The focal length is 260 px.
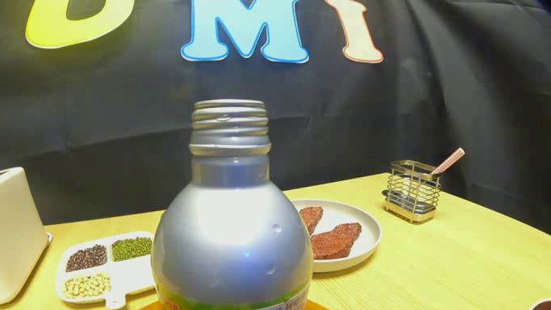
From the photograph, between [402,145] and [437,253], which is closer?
[437,253]

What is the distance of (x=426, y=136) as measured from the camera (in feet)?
3.034

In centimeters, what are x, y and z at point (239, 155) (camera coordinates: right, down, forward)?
(-1.1, 0.0, 8.3)

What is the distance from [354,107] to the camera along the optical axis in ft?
2.600

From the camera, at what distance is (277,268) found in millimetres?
76

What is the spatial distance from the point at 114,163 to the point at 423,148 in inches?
40.93

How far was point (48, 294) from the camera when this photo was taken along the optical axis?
0.607 ft

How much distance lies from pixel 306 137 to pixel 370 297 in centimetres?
53.5

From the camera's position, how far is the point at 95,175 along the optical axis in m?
0.466

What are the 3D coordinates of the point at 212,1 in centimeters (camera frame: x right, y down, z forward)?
(-13.5, -46.5, 55.9)

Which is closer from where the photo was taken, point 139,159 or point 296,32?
point 139,159

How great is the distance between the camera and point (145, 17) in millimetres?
484

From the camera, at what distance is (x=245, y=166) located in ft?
0.277

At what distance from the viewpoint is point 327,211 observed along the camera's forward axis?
0.452 meters

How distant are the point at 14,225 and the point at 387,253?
1.714ft

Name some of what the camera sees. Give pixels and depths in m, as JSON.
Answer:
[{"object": "table", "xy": [436, 275], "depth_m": 0.267}]

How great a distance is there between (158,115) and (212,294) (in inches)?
21.07

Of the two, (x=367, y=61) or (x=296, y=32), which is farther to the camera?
(x=367, y=61)
